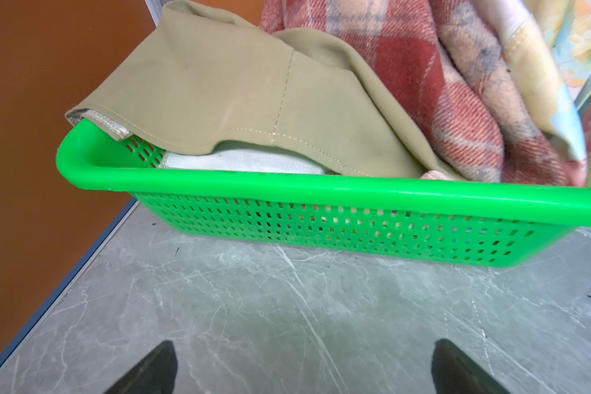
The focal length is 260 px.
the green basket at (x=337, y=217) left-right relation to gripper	Right
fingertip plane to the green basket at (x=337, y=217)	0.08m
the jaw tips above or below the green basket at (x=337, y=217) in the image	Below
